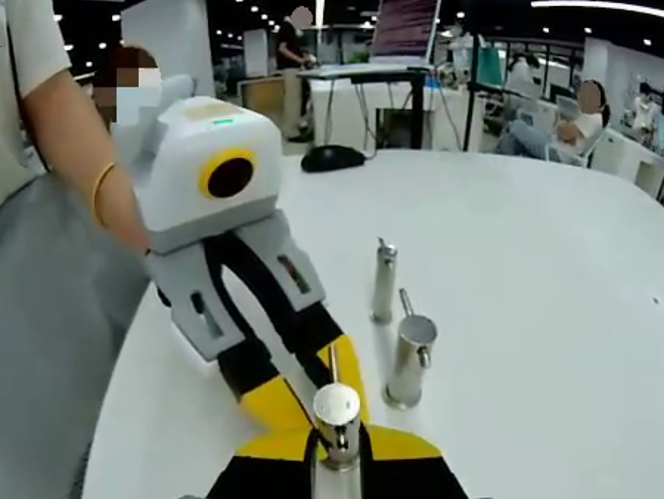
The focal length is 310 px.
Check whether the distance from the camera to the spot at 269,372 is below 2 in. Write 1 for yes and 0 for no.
0
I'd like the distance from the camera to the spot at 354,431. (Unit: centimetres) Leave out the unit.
10.9
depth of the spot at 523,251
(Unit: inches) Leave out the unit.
12.2
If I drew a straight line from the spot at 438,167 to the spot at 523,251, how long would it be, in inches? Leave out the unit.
10.3
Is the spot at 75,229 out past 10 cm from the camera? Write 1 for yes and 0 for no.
1
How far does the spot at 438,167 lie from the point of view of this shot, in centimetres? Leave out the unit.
52.5
